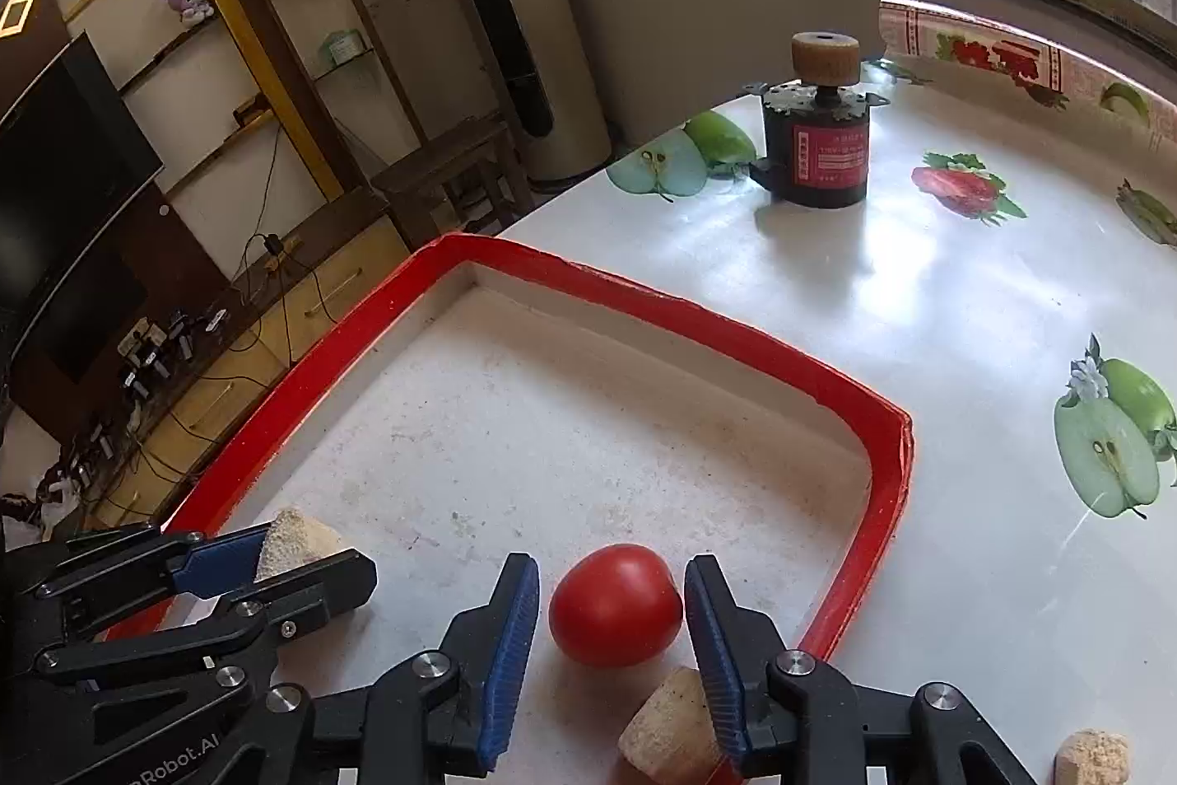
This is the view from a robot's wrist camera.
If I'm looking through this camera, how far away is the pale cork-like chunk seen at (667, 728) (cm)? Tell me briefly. Close to 10.3 centimeters.
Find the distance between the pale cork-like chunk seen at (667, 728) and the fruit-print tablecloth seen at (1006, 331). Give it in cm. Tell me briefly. Looks like 20.3 centimeters.
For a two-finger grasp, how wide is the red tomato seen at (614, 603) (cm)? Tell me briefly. 3.3 centimeters or so.
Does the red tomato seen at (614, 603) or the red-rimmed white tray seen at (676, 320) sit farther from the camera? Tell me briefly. the red-rimmed white tray
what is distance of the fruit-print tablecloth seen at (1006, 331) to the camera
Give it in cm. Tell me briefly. The camera is 16.5 centimeters from the fruit-print tablecloth seen at (1006, 331).
